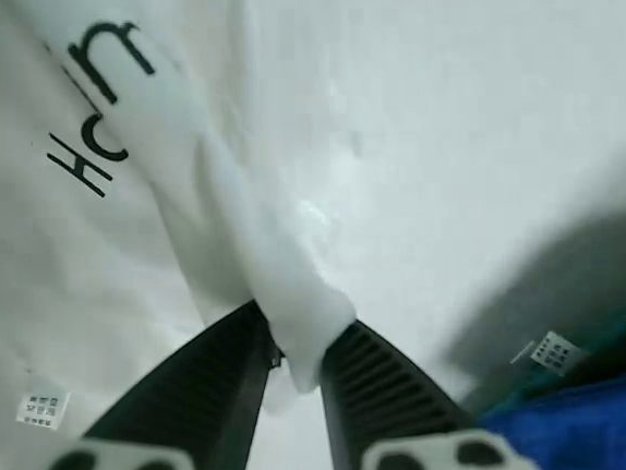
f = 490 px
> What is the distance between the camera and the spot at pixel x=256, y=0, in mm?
Its depth is about 139 millimetres.
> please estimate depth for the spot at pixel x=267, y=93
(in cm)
15 centimetres from the camera.
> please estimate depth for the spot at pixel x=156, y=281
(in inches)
About 7 inches.
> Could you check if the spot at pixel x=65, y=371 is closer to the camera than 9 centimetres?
no
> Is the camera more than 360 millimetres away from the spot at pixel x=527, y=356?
no
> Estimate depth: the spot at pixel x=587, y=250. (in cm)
Approximately 17 centimetres.
